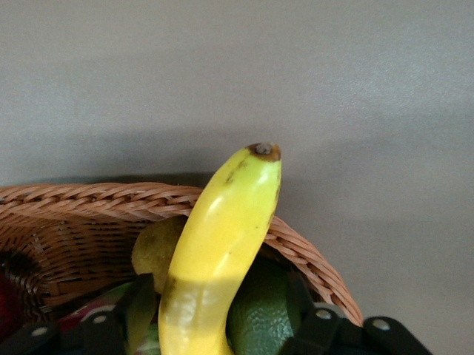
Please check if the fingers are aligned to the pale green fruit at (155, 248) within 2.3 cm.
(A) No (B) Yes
A
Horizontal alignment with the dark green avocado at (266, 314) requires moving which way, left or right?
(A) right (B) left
A
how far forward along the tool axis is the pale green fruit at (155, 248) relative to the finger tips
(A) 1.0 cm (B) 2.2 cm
B
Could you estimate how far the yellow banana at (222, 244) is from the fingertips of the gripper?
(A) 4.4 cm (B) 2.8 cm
A
